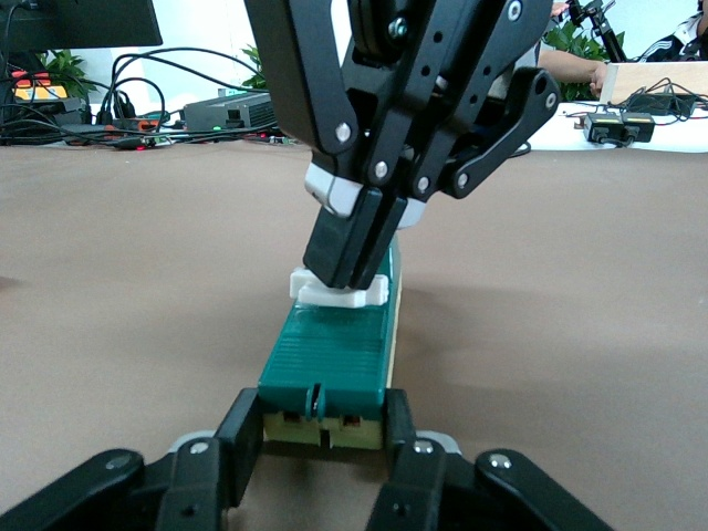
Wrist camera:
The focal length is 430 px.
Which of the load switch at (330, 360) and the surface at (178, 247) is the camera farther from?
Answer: surface at (178, 247)
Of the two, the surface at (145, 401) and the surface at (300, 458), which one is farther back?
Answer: surface at (145, 401)
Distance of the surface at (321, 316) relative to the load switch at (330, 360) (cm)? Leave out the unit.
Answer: 2.7
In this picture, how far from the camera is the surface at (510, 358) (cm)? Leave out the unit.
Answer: 20.0
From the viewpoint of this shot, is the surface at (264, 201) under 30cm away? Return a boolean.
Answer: false
